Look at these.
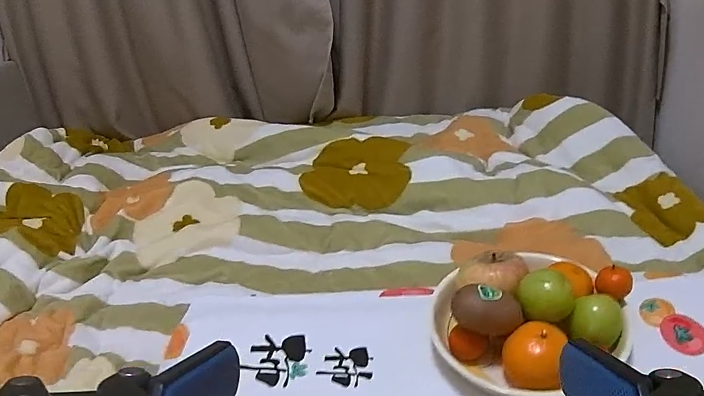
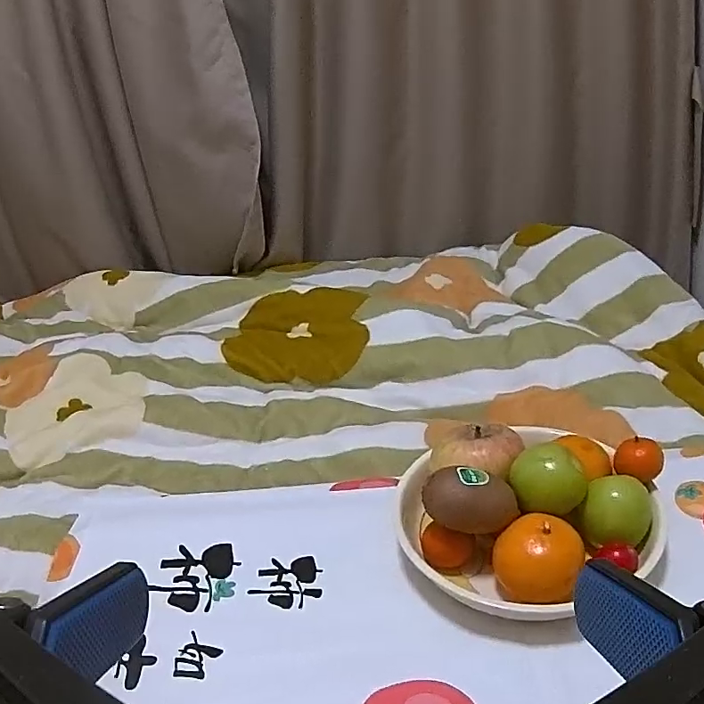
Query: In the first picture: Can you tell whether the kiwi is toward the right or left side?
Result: Right.
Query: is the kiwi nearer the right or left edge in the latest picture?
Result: Right.
